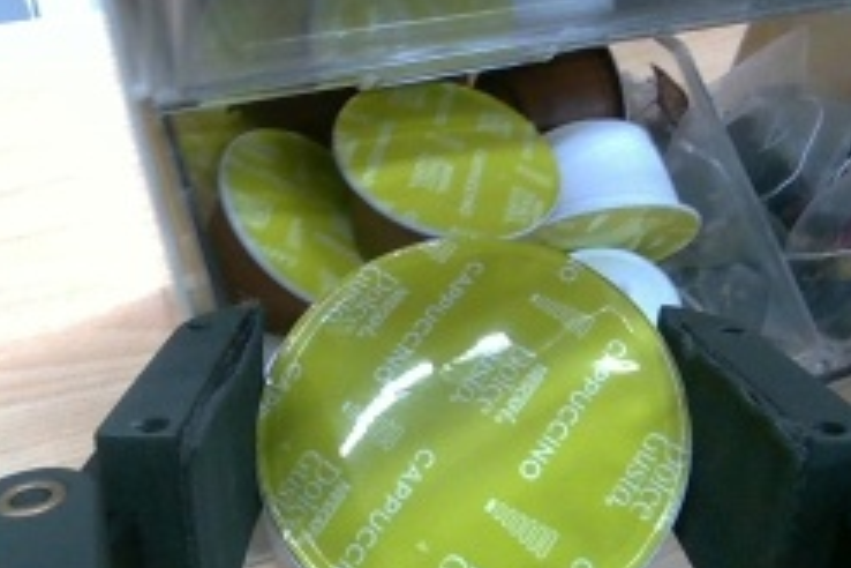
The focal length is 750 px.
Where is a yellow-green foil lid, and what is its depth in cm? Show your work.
Location: (475, 427)
Edges: (261, 443), (686, 443)
Apparent size = 686 - 261 = 425 px
Real size ≈ 4.8 cm
Distance from the camera = focal length × real size / apparent size = 750 × 4.8 / 425 = 8.5 cm
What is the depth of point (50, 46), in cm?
40.0
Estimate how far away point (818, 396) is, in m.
0.08
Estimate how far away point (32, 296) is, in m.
0.28
